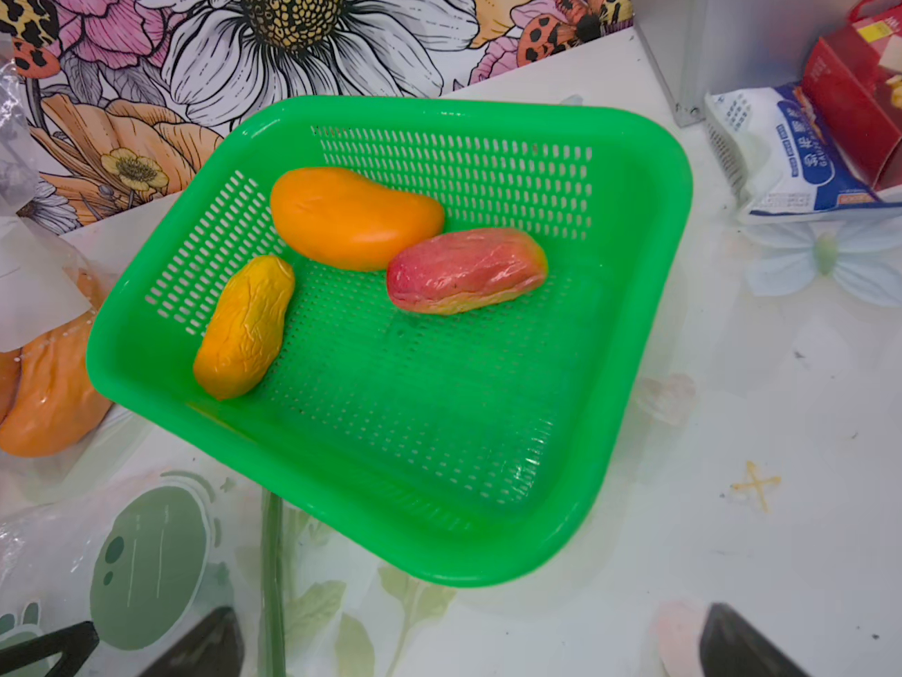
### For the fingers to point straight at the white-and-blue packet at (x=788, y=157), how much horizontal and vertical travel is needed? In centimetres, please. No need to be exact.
right 20, up 6

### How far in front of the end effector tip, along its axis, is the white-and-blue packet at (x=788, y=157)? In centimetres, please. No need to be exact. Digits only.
26

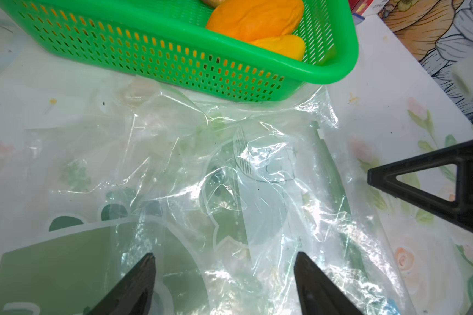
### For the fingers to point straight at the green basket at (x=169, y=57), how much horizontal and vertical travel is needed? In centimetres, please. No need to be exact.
left 6, up 9

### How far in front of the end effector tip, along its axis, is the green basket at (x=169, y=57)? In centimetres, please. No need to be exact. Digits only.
14

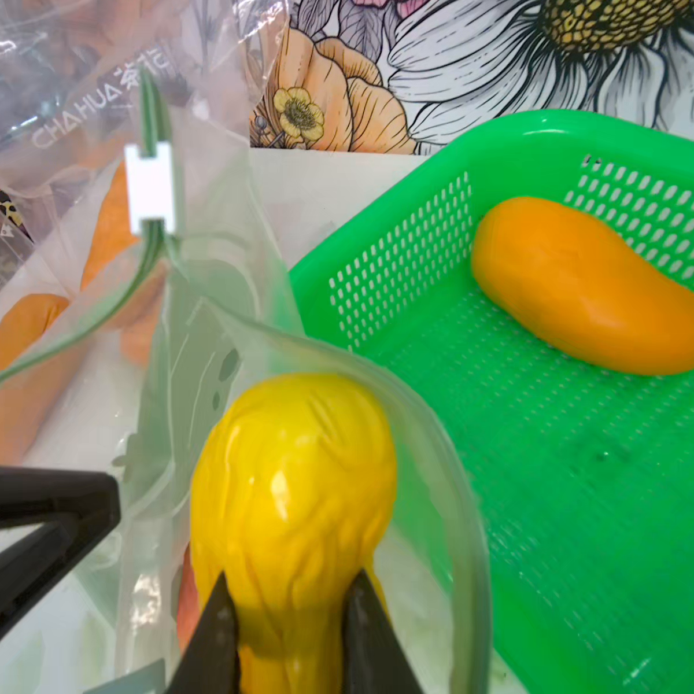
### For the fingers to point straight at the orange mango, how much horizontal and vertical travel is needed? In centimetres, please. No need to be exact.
right 17, up 2

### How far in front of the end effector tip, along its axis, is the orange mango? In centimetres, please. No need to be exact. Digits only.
16

